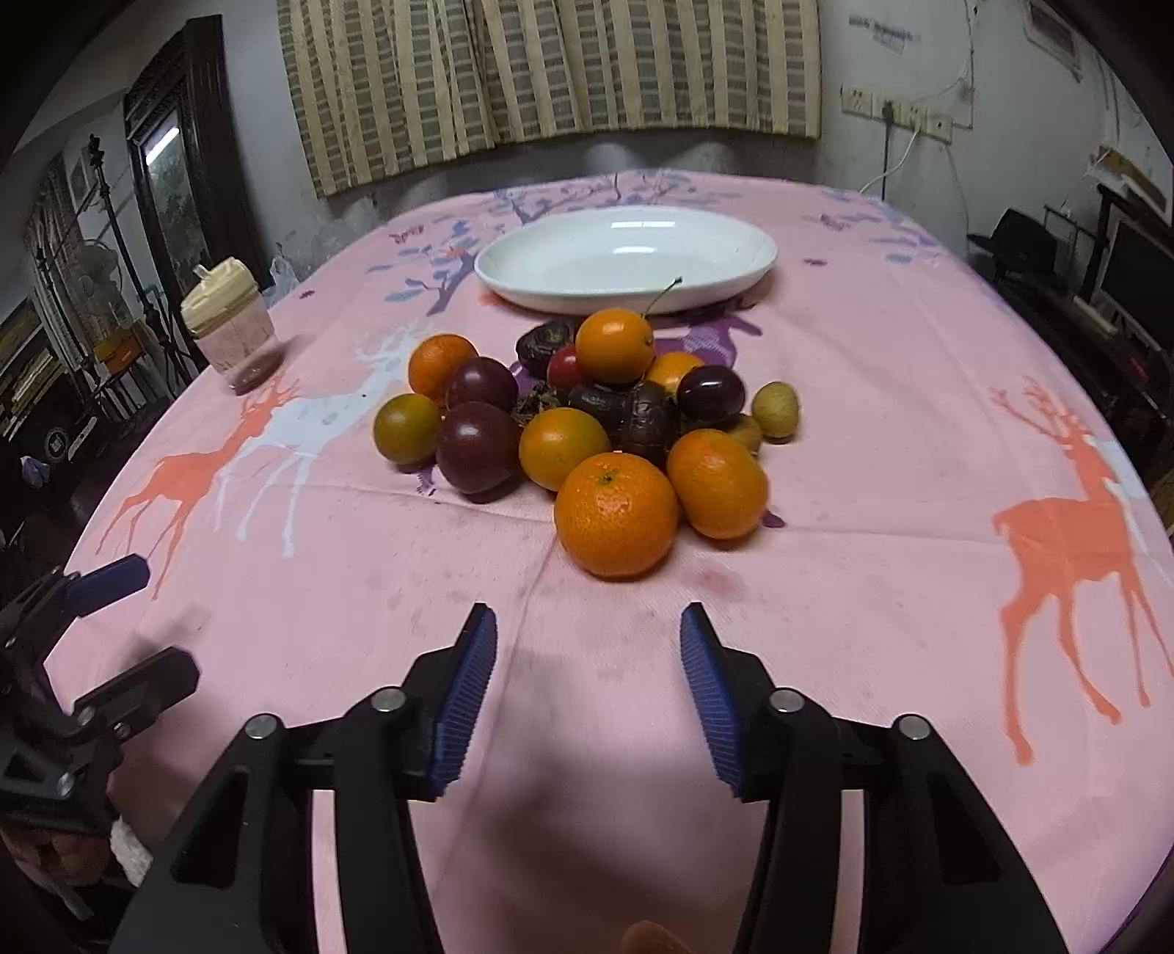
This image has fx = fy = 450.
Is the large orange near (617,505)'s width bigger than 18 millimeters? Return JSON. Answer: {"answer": true}
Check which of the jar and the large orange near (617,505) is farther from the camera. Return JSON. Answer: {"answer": "jar"}
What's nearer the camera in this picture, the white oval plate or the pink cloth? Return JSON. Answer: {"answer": "pink cloth"}
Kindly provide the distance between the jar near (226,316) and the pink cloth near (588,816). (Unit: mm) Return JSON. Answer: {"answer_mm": 454}
